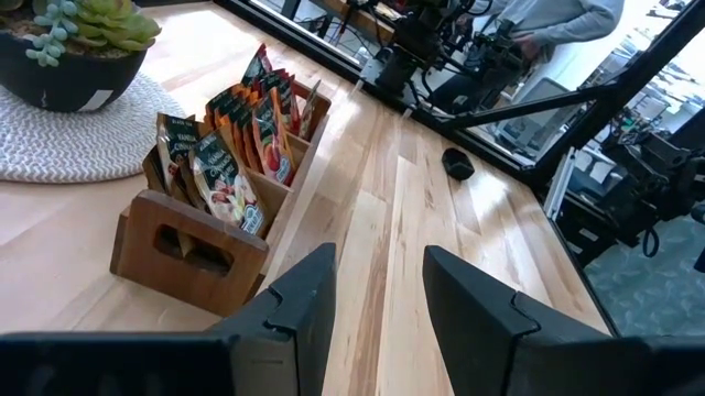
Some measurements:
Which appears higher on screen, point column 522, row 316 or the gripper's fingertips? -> the gripper's fingertips
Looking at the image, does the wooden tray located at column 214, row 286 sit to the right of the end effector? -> nope
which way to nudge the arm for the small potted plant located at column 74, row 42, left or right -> left
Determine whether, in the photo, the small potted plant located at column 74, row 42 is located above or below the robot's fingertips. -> above
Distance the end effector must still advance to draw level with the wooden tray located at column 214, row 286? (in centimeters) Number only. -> 7.4
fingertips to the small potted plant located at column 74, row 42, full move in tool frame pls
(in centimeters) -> left: 19.5; up: 7.4; forward: 15.6
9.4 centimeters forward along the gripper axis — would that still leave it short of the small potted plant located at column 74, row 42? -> yep
